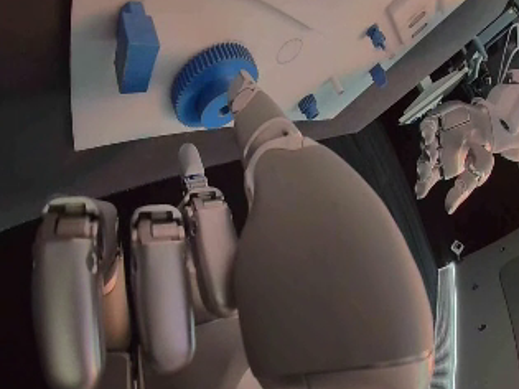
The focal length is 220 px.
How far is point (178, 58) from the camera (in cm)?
11.1
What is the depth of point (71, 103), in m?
0.090
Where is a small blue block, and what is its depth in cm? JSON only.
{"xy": [135, 46], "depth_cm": 6.5}
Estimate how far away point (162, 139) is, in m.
0.170
